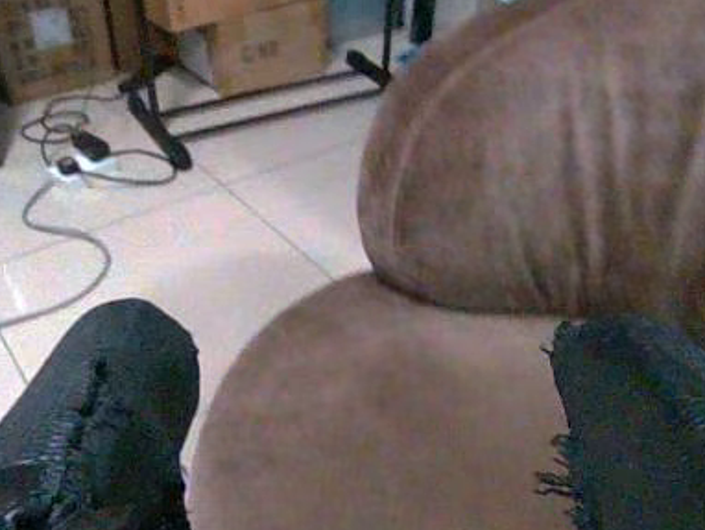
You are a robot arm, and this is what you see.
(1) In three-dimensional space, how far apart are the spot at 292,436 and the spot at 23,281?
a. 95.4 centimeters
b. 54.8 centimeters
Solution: a
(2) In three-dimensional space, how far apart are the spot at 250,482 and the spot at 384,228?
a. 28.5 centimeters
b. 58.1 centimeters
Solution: a
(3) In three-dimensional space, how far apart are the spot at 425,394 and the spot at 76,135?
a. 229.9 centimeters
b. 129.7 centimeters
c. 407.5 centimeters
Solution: b
